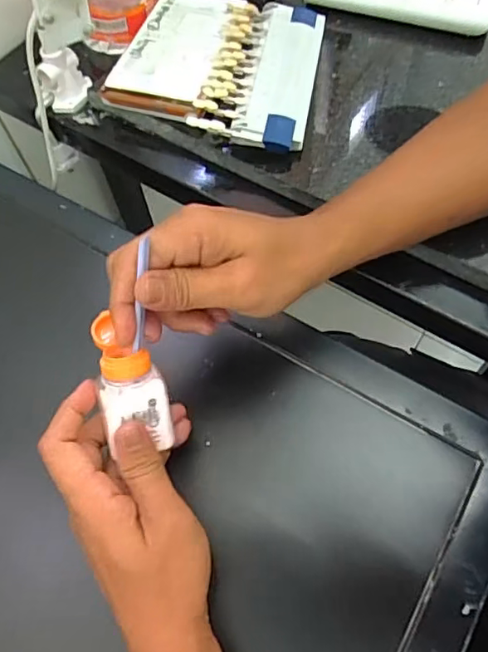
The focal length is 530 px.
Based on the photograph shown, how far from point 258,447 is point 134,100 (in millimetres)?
467

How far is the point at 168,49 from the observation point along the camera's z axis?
0.482m

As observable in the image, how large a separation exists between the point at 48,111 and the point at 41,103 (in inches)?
0.44

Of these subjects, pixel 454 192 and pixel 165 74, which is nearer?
pixel 454 192

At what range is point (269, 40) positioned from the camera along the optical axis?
47.7 cm

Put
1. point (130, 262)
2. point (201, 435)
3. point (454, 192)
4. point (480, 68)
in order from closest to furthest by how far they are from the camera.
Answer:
point (130, 262), point (454, 192), point (480, 68), point (201, 435)

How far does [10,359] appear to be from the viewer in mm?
573

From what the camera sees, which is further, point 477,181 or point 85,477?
point 477,181

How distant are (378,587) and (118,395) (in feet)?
1.594

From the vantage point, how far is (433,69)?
18.89 inches

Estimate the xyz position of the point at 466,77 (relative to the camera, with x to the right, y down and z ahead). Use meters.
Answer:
(0.200, -0.223, 0.471)

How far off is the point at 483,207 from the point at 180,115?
0.258 m

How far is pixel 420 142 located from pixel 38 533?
19.95 inches

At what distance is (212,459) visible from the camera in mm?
709

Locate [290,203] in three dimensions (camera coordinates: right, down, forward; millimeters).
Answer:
(39, -103, 443)

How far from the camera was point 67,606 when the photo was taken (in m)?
0.520

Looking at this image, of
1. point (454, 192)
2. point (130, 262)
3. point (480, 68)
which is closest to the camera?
point (130, 262)

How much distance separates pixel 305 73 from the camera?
46.6 centimetres

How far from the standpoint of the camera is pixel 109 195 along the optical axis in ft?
2.746

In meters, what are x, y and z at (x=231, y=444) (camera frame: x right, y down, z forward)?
(-0.017, 0.159, 0.724)

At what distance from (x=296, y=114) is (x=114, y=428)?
0.962 ft

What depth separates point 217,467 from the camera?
71.0 centimetres

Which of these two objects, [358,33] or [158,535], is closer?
[158,535]
